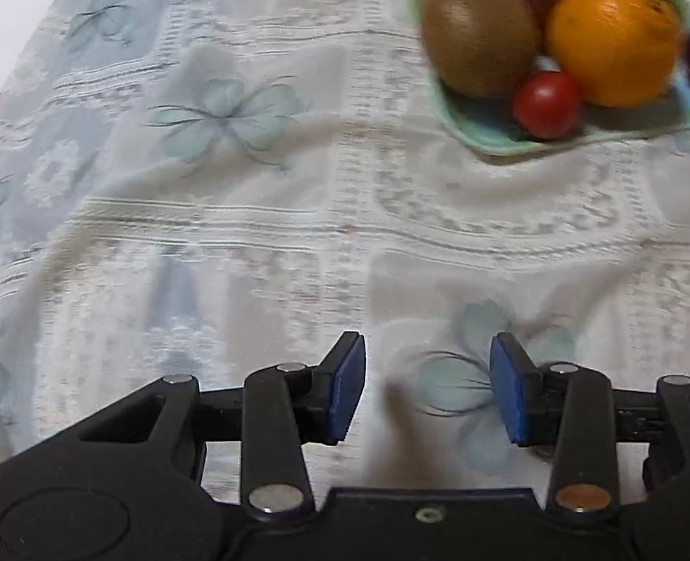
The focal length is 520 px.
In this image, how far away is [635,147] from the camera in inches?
8.71

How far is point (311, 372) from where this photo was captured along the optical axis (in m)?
0.119

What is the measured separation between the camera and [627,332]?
7.87 inches

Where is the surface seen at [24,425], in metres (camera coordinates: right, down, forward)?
(-0.152, 0.070, 0.204)

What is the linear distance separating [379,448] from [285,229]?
0.096 metres

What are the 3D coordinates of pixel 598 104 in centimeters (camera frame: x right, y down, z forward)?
(12.3, -8.6, 22.4)

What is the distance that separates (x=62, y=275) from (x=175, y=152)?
0.077m

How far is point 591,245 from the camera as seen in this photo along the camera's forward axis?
0.209 meters

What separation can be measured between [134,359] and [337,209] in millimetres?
107

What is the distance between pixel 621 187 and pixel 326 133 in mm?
142

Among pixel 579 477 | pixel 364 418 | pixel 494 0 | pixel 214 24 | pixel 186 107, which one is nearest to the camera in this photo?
pixel 579 477

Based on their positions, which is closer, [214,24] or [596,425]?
[596,425]

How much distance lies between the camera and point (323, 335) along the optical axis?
0.661 ft

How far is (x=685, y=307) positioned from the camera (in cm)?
19.9

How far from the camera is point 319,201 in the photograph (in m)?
0.220

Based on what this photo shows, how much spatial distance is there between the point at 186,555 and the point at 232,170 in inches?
7.41

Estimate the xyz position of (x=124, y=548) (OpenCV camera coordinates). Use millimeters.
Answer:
(-28, 33, 54)

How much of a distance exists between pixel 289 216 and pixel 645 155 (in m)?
0.174

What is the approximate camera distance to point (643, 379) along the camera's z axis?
0.631ft

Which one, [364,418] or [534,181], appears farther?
[534,181]

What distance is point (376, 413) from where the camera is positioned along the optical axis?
0.188m

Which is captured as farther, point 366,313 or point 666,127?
point 666,127

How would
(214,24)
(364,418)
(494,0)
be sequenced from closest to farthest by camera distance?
(364,418) → (494,0) → (214,24)
